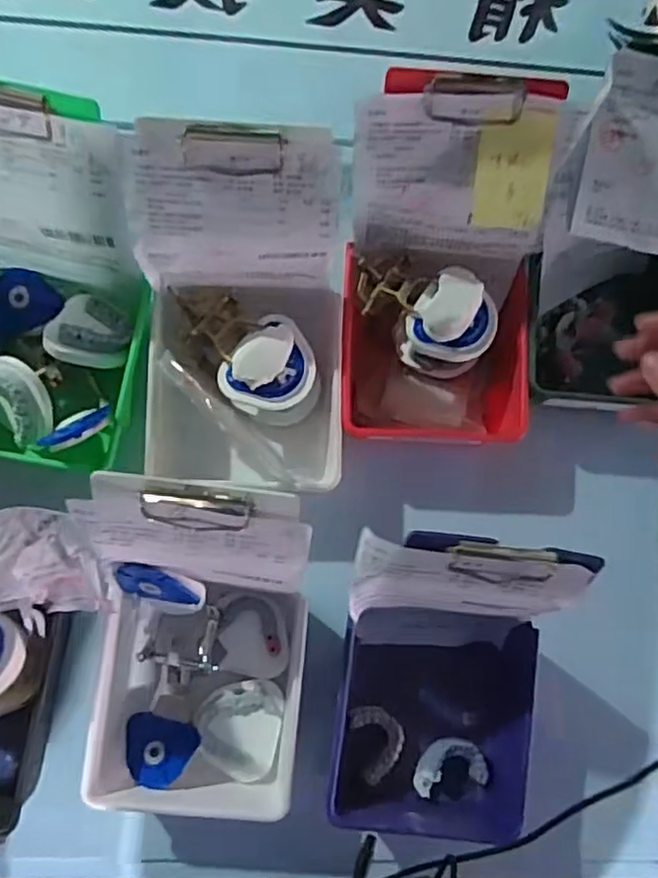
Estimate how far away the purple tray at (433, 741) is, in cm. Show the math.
Edge pixels: (433, 612), (433, 840)
True span ≈ 18.7 cm
Apparent span = 840 - 612 = 228 px
Focal length ≈ 640 px
Distance from the camera = focal length · true span / apparent span = 640 · 18.7 / 228 = 52.5 cm
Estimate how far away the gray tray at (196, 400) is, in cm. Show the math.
Edge pixels: (246, 287), (246, 487)
True span ≈ 16.9 cm
Apparent span = 487 - 287 = 200 px
Distance from the camera = focal length · true span / apparent span = 640 · 16.9 / 200 = 54.1 cm
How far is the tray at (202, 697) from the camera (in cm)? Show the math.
Edge pixels: (211, 588), (211, 819)
True span ≈ 18.5 cm
Apparent span = 819 - 588 = 231 px
Distance from the camera = focal length · true span / apparent span = 640 · 18.5 / 231 = 51.3 cm
